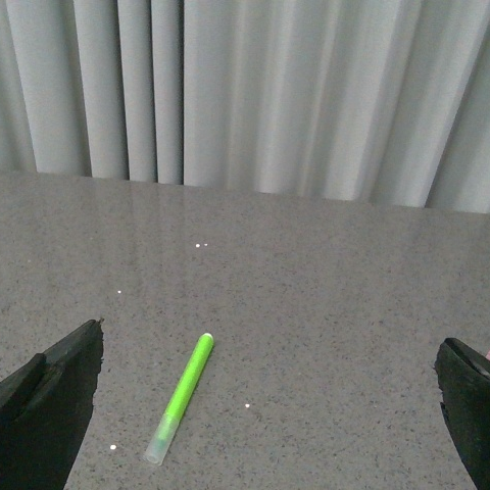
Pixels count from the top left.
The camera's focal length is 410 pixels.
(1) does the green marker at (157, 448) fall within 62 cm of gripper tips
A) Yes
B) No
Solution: A)
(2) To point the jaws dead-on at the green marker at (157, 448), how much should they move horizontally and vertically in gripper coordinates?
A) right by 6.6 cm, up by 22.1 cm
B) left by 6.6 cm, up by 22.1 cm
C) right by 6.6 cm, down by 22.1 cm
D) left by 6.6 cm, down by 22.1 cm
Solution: D)
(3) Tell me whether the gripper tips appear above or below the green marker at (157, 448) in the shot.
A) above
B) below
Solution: A)
